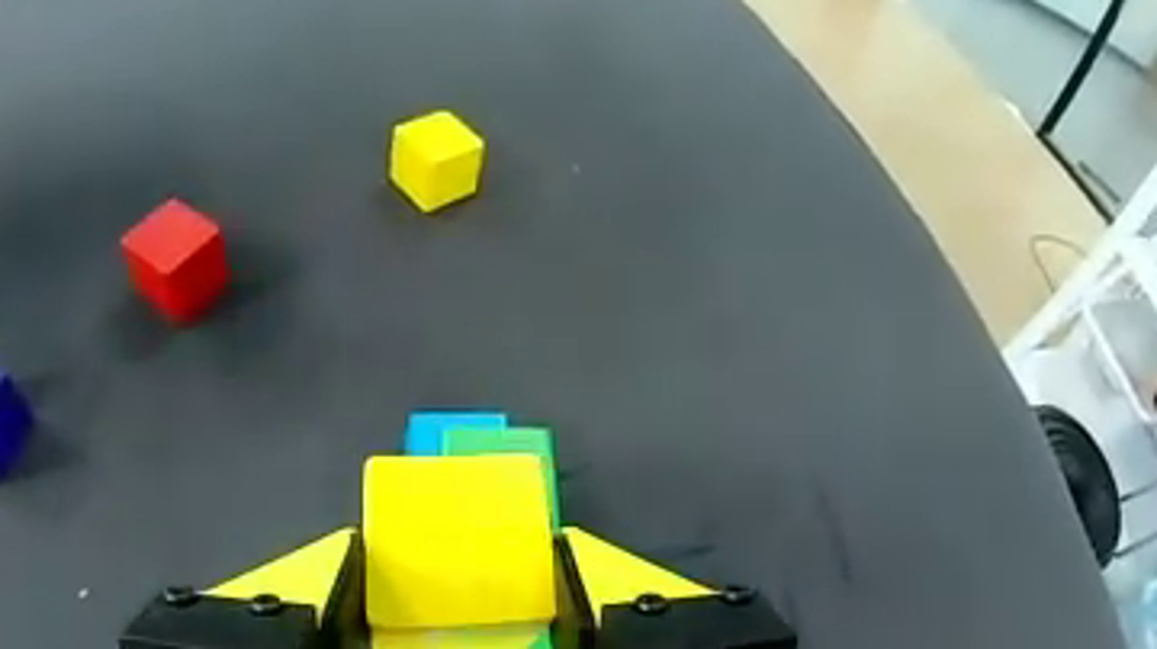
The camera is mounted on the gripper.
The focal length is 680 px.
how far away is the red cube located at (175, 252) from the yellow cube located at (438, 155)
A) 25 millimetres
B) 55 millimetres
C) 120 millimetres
C
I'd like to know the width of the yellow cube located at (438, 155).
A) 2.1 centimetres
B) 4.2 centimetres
B
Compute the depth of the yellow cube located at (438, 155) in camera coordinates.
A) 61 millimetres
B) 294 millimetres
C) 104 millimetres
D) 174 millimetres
B
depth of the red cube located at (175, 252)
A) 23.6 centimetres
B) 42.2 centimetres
A
